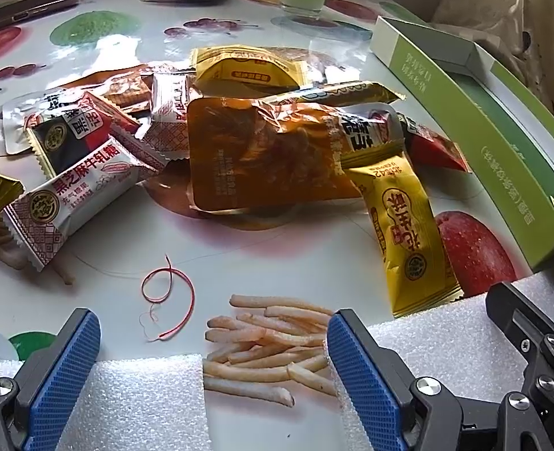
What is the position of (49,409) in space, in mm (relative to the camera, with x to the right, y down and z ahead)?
(-52, 45, 62)

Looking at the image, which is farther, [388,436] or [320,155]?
[320,155]

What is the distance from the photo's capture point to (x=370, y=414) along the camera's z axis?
80mm

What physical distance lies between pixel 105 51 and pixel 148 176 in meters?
0.158

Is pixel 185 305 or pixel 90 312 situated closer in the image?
pixel 90 312

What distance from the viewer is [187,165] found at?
165mm

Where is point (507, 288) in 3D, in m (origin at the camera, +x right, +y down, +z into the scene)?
(0.105, 0.027, 0.132)

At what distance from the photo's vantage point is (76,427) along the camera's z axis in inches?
3.34

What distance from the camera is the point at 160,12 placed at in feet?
0.959

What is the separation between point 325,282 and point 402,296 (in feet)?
0.113

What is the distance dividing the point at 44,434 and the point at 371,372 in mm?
82

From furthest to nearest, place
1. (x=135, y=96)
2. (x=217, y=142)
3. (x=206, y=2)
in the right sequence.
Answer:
(x=206, y=2), (x=135, y=96), (x=217, y=142)

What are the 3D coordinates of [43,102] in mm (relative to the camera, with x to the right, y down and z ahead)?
(-138, -77, 169)

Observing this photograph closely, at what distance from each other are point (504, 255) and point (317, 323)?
129mm

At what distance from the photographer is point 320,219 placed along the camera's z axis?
0.534 feet

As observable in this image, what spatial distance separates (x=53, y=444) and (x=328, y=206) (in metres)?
0.147

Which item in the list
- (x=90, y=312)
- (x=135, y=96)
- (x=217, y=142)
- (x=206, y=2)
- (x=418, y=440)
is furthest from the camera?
(x=206, y=2)

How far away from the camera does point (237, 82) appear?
0.218 meters

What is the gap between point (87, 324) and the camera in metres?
0.095

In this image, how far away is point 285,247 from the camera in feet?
0.489

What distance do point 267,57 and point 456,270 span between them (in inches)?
6.72

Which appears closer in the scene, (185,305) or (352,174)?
(185,305)

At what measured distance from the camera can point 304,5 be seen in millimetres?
334
